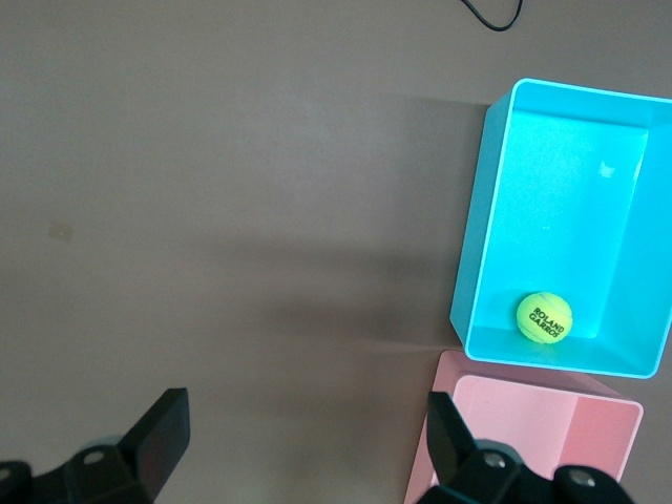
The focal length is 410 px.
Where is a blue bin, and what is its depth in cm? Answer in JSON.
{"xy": [478, 261], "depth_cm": 48.2}
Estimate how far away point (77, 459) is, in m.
0.106
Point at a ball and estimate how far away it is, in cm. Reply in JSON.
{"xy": [544, 317], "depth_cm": 53.1}
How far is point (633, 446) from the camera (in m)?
0.619
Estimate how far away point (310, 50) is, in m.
0.518
